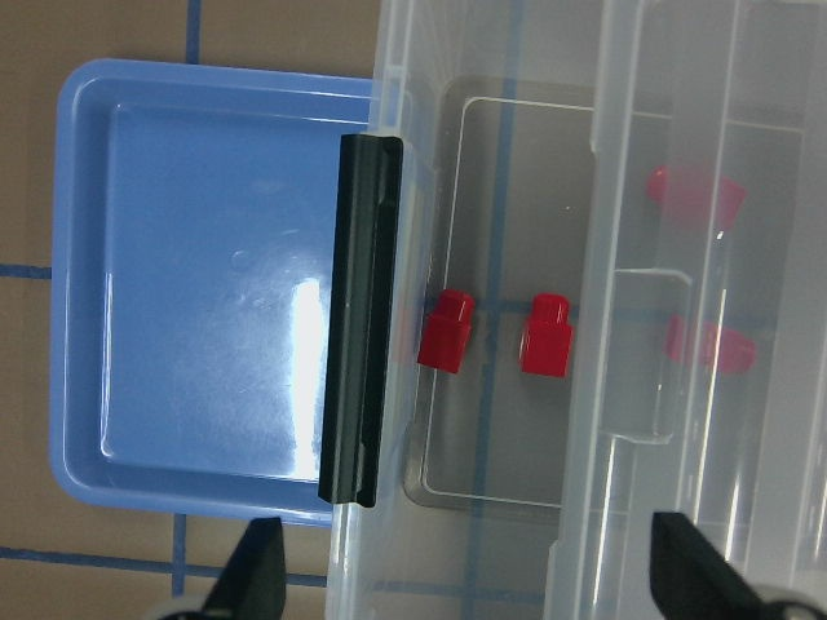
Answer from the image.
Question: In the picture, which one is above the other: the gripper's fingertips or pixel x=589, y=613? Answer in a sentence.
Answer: In the picture, the gripper's fingertips are above pixel x=589, y=613.

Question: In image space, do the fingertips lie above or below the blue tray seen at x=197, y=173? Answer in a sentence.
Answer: The fingertips appear below the blue tray seen at x=197, y=173 in the camera image.

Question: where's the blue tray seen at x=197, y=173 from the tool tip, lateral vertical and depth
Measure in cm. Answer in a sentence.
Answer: I can touch the blue tray with my fingertips by moving 18.0 cm left, 12.8 cm up and 30.6 cm forward.

